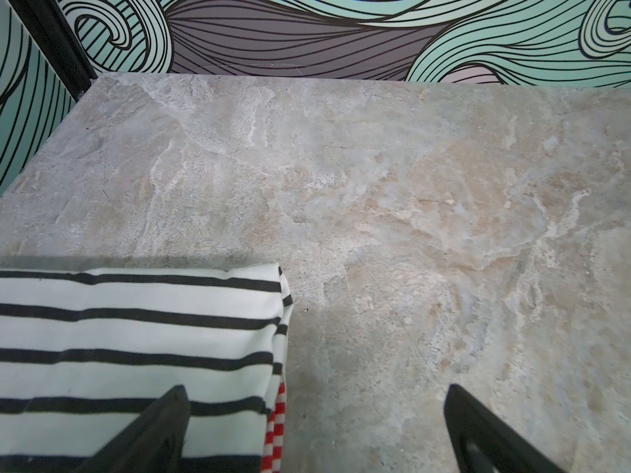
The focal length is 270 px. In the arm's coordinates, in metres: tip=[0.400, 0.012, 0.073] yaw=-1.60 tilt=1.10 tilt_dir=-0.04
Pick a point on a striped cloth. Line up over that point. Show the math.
Striped cloth: at (66, 349)
Where the gripper would land: (312, 417)
Error right in the image ≈ -0.110 m
Error up in the image ≈ 0.020 m
Image right, in the arm's axes = (cos(yaw), sin(yaw)) = (cos(-1.60), sin(-1.60)) = (-0.029, -1.000)
Image up, in the arm's axes = (-sin(yaw), cos(yaw)) = (1.000, -0.029)
Move = error right × image right + error up × image up = -0.110 × (-0.029, -1.000) + 0.020 × (1.000, -0.029) = (0.023, 0.109) m
New position = tip + move = (0.400, 0.012) + (0.023, 0.109) = (0.423, 0.121) m
Length of the move = √(0.023² + 0.109²) = 0.111 m
Lined up before moving (within 0.02 m)? 0.111 ≥ 0.02, so no
